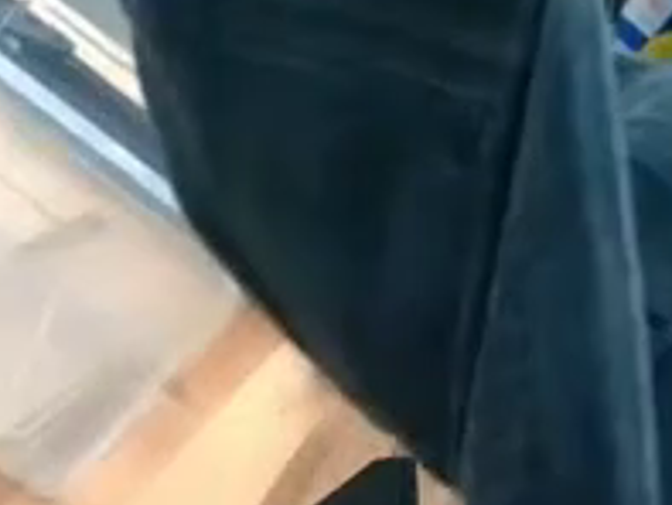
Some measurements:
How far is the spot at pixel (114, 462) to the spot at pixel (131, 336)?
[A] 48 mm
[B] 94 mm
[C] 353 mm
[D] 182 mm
[B] 94 mm
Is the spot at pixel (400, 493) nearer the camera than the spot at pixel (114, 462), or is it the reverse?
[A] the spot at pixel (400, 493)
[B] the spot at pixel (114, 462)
[A] the spot at pixel (400, 493)
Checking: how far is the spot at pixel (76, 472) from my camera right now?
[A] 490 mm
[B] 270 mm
[A] 490 mm
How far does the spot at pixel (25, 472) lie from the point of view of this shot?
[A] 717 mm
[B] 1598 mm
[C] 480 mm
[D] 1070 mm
[C] 480 mm
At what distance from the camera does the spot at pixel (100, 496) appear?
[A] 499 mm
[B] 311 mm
[A] 499 mm
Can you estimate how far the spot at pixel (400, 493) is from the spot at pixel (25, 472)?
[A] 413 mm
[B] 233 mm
[A] 413 mm
